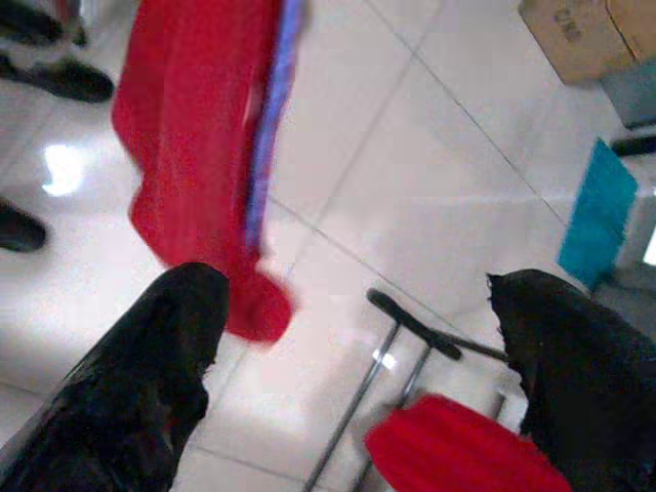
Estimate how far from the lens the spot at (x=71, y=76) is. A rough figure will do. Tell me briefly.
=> 679 mm, roughly.
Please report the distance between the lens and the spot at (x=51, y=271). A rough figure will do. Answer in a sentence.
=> The depth is 731 mm.
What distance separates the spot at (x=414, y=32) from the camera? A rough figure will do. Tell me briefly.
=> Looks like 1058 mm.
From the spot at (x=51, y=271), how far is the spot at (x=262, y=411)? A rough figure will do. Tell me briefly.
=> Around 520 mm, point to point.
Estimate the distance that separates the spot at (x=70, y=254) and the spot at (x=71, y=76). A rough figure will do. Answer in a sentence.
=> That's roughly 308 mm.
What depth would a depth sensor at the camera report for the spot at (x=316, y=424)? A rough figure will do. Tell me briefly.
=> About 994 mm.
